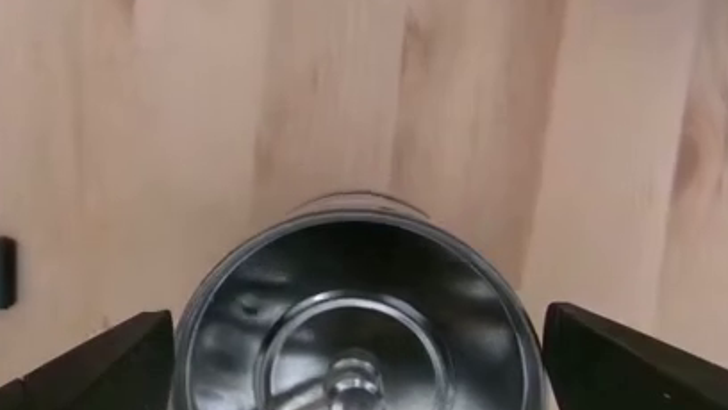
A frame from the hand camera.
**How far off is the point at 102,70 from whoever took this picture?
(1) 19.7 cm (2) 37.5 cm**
1

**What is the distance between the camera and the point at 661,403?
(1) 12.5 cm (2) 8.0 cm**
2

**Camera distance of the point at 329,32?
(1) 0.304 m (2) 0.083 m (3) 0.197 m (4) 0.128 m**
3

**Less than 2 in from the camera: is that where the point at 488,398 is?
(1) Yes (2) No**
2

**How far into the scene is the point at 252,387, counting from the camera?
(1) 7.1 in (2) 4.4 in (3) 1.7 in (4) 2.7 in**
2

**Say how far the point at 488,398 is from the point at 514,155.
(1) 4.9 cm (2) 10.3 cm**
2

